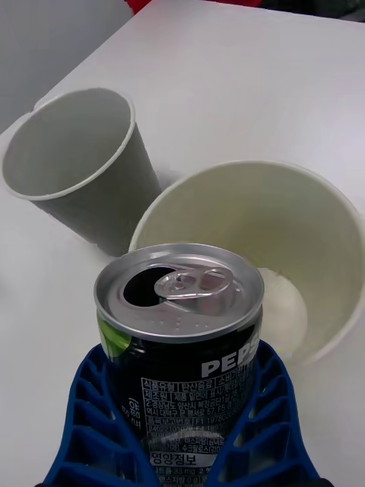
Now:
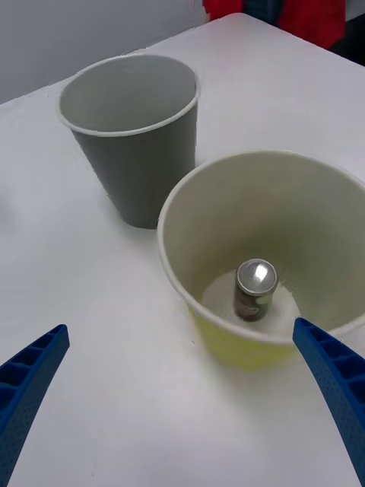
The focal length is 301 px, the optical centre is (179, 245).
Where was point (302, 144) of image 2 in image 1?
[259, 118]
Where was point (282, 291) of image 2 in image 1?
[279, 282]
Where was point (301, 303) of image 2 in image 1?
[301, 287]
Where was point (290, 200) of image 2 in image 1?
[255, 199]
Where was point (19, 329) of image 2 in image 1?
[41, 393]
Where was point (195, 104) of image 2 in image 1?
[135, 128]
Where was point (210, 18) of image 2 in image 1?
[133, 12]
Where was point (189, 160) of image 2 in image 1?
[149, 179]
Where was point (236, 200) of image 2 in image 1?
[203, 214]
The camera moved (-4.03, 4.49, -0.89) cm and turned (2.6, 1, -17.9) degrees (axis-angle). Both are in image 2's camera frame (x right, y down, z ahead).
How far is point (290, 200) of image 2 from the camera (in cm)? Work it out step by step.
Same point in image 1: (255, 199)
Lens distortion: small
Corrected for the turn = (255, 199) rotated by (-2.6, -1, 17.9) degrees = (257, 237)
Disparity in y = 237 - 200 = 37 px
Pixels from centre = 237 - 245 = -8 px
Depth = (focal length × move down - pixels from centre × move ahead) / disparity = (301 × 4.49 - (-8) × (-0.89)) / 37 = (1351.49 - 7.12) / 37 = 1344.37 / 37 = 36.3 cm
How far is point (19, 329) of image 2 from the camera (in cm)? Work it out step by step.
Same point in image 1: (41, 393)
Lens distortion: small
Corrected for the turn = (41, 393) rotated by (-2.6, -1, 17.9) degrees = (-11, 359)
Disparity in x = -11 - 19 = -30 px
Pixels from centre = -11 - 179 = -190 px
Depth = (focal length × move right - pixels from centre × move ahead) / disparity = (301 × (-4.03) - (-190) × (-0.89)) / (-30) = (-1213.03 - 169.1) / (-30) = -1382.13 / (-30) = 46.1 cm
